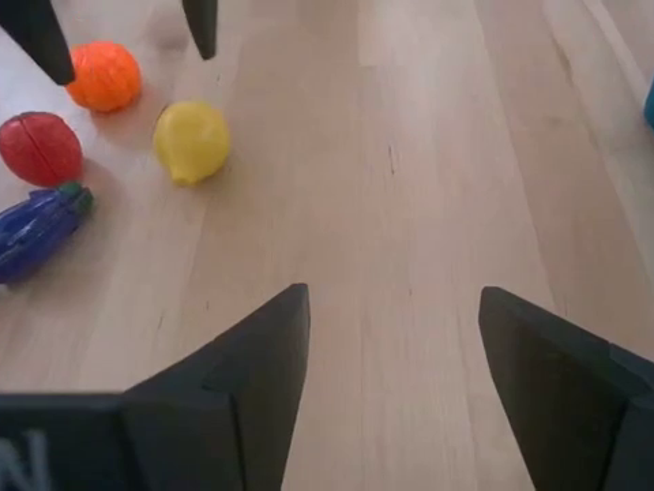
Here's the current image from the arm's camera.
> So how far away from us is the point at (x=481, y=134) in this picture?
27.4 centimetres
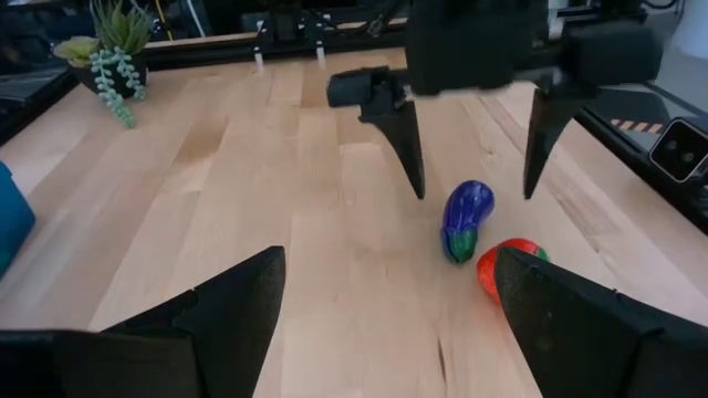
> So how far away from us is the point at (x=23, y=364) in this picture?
3.6 centimetres
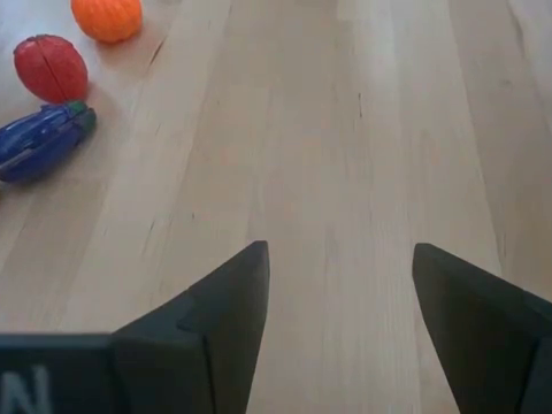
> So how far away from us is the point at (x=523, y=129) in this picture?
23.5 centimetres
